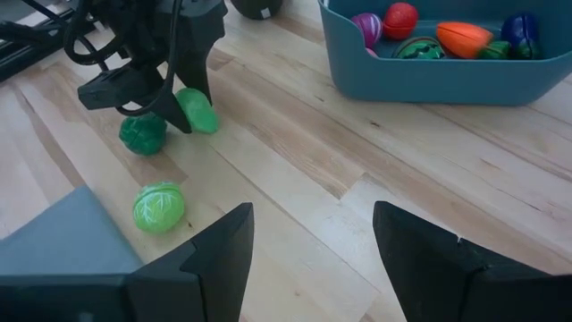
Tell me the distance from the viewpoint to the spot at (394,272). I'd say 89 mm.
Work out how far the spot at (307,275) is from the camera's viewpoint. It's roughly 260 mm from the lens.
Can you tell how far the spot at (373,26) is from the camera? About 371 mm.
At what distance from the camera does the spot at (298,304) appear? Around 248 mm.
